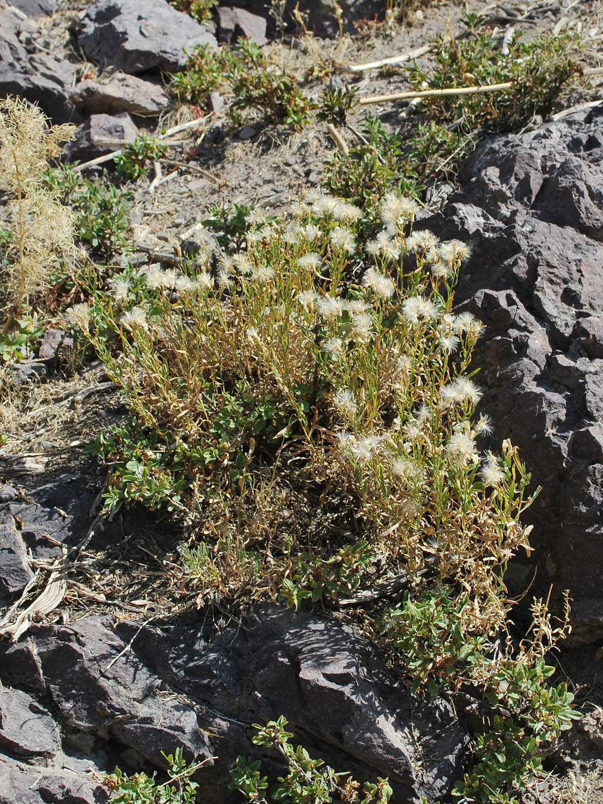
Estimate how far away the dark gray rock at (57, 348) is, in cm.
483.6
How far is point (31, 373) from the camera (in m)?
4.684
